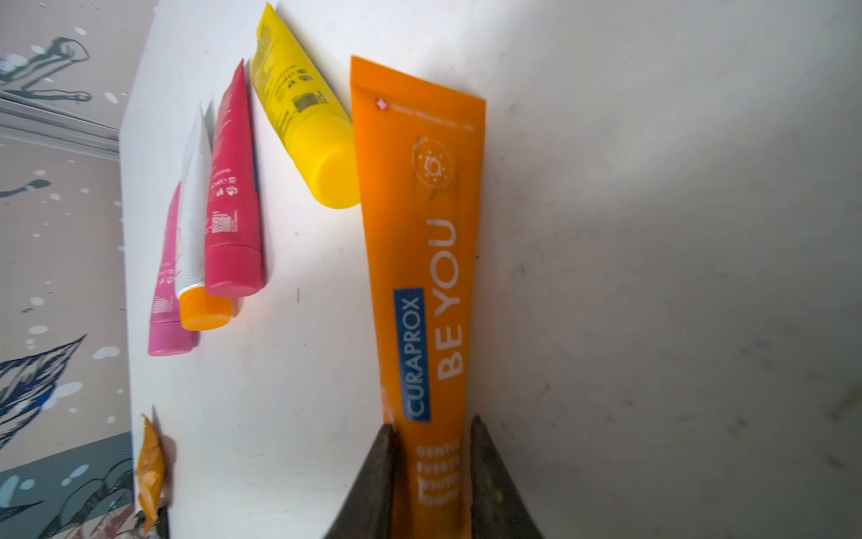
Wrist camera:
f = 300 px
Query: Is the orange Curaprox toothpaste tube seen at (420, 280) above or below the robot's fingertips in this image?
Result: Above.
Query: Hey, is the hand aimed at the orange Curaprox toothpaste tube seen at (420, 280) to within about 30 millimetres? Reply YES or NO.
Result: NO.
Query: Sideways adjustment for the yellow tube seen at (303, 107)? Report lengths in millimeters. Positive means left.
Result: 51
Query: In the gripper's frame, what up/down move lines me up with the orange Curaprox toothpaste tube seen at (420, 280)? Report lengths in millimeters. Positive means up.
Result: 48
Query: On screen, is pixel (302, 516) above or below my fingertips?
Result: Below.
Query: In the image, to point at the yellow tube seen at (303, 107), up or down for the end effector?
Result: up
